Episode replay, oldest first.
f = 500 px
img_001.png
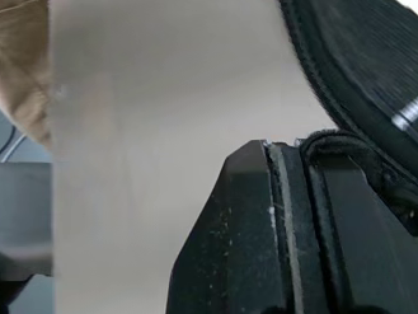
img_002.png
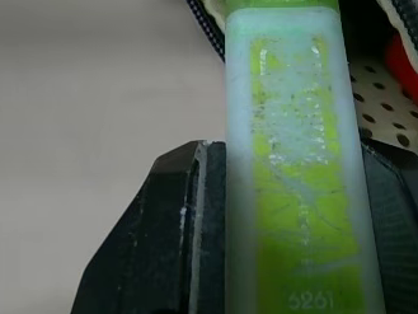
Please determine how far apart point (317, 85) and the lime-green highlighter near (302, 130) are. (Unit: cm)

0.9cm

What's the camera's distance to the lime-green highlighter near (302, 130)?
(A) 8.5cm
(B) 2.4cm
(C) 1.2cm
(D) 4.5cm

(A) 8.5cm

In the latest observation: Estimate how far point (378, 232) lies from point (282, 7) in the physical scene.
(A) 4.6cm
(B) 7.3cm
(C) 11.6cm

(A) 4.6cm

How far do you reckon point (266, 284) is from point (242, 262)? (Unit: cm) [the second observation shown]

0.5cm

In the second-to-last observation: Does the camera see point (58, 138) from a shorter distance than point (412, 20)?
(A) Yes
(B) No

(B) No

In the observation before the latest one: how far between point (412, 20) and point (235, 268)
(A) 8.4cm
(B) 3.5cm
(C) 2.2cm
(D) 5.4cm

(A) 8.4cm

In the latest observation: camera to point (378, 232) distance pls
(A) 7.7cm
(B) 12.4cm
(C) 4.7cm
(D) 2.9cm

(A) 7.7cm

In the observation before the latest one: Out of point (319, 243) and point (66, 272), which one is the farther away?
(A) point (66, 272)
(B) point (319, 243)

(A) point (66, 272)

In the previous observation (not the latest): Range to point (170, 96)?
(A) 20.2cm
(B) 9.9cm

(A) 20.2cm

